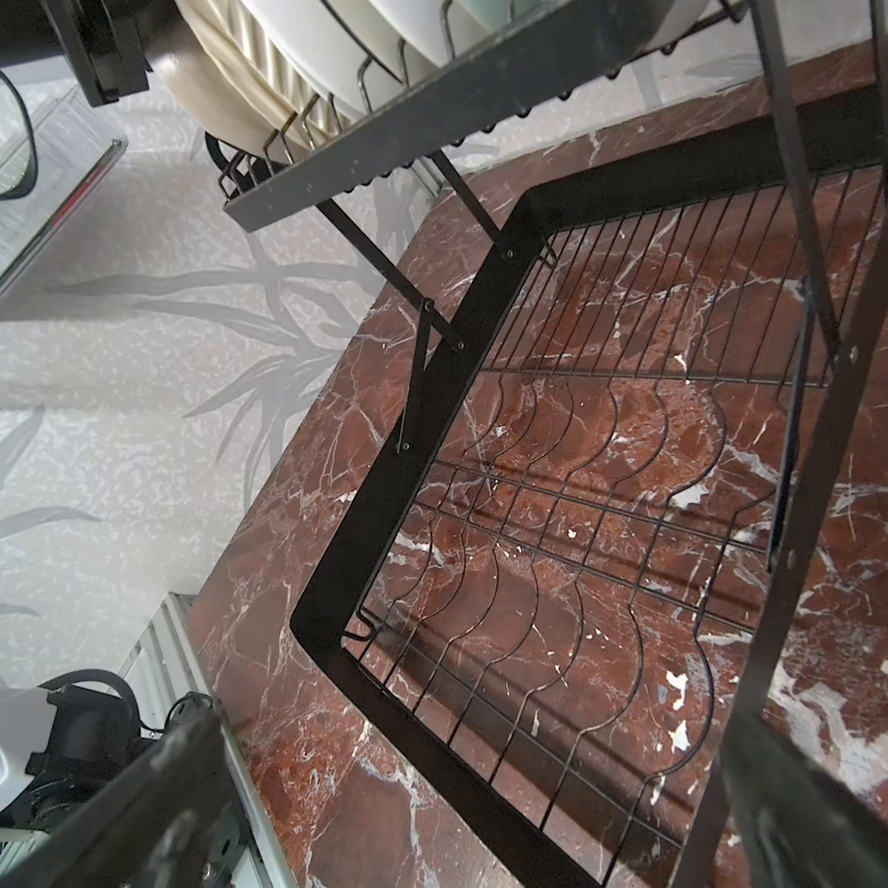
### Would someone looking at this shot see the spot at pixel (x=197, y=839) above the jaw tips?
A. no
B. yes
A. no

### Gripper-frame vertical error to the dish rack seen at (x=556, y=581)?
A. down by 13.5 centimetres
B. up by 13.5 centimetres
A. down by 13.5 centimetres

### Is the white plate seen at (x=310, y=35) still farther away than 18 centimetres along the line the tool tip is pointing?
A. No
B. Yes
A. No

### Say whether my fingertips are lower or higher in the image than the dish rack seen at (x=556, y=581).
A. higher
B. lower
B. lower

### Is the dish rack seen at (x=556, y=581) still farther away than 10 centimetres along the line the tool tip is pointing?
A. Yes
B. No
A. Yes

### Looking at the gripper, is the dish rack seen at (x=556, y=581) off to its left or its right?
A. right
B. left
A. right

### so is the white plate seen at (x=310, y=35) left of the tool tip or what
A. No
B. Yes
B. Yes

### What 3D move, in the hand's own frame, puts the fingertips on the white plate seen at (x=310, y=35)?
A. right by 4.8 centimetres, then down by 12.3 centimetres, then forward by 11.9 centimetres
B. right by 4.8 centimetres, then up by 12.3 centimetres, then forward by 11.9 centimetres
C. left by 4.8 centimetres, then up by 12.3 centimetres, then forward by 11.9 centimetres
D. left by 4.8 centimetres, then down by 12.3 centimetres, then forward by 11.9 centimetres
C. left by 4.8 centimetres, then up by 12.3 centimetres, then forward by 11.9 centimetres

